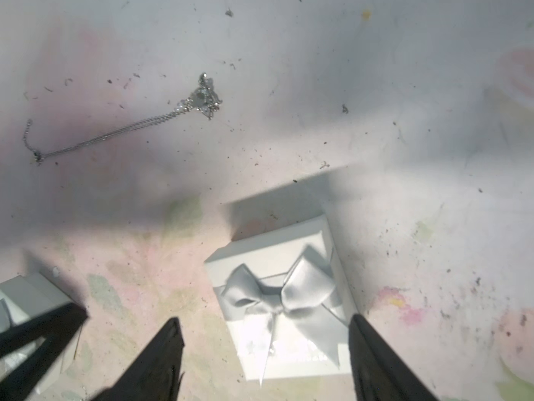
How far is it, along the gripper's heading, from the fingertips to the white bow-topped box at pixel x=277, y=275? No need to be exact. That'd be 4 cm.
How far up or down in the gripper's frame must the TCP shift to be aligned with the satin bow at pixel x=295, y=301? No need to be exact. You'd move 2 cm down.
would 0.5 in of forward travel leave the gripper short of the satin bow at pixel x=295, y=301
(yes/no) Yes.
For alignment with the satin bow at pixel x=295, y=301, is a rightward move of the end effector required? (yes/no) Yes.
